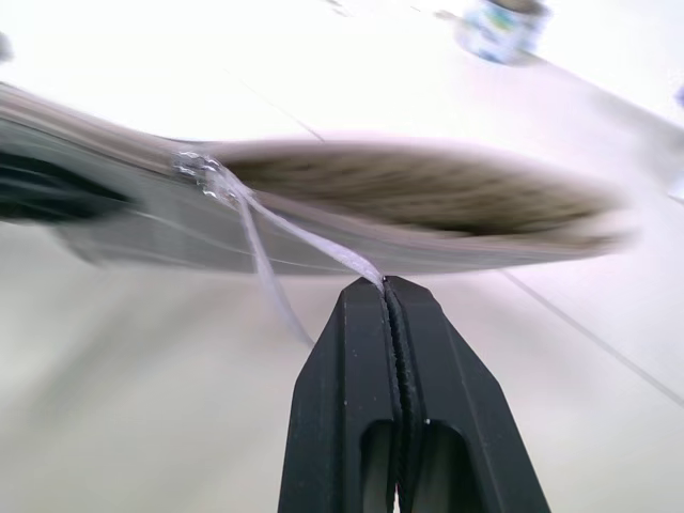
Query: distance from camera to the zipper slider seen at x=199, y=165? I need it in centimeters. Number only.
Result: 10
Query: Camera-to-spot at x=537, y=300 range? I need it in centimeters. Number only.
Result: 28
Query: What's the depth to the spot at x=483, y=386? I need it in centimeters. Number only.
Result: 6
Query: Need depth of the spot at x=531, y=295 from the camera. I need it in centimeters. Number only.
Result: 28
